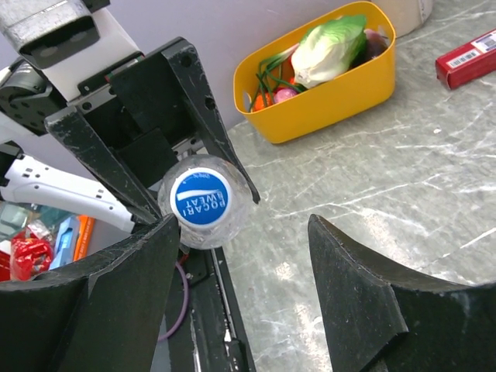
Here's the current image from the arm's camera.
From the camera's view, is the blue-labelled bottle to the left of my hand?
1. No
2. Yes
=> 2
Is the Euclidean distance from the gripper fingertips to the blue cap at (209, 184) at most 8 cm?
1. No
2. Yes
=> 2
